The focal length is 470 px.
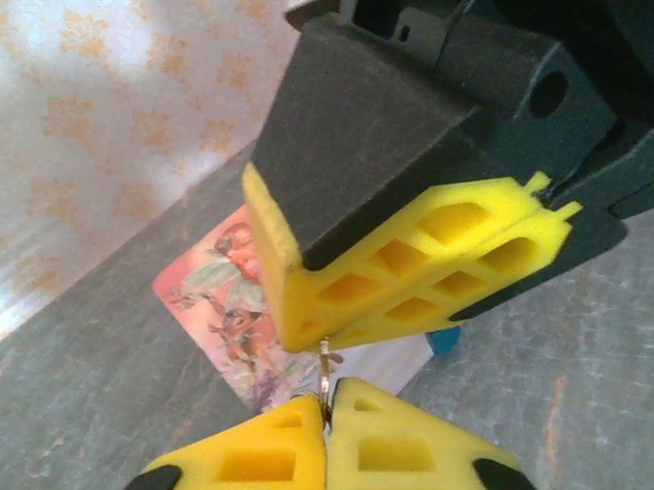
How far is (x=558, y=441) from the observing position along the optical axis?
0.863 feet

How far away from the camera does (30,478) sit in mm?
382

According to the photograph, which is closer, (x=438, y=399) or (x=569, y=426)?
(x=569, y=426)

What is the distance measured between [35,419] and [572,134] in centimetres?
50.7

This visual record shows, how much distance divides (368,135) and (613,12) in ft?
0.110

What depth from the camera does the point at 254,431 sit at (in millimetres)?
75

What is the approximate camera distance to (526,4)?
64mm

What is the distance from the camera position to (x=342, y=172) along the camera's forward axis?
2.82 inches

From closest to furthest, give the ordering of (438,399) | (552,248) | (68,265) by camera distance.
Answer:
(552,248) < (438,399) < (68,265)

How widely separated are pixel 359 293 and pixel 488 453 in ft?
0.112

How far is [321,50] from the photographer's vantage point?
0.086m

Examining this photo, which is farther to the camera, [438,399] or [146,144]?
[146,144]

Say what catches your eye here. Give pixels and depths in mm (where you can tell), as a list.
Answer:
- key [325, 366]
- padlock [445, 339]: 313 mm

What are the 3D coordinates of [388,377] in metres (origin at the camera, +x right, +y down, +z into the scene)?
(0.040, 0.085, 0.301)

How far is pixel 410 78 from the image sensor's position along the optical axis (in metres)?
0.066

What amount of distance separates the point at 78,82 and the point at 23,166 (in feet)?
0.372

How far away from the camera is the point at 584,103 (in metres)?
0.063

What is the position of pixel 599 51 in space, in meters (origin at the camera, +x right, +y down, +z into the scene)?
(0.037, -0.026, 0.062)
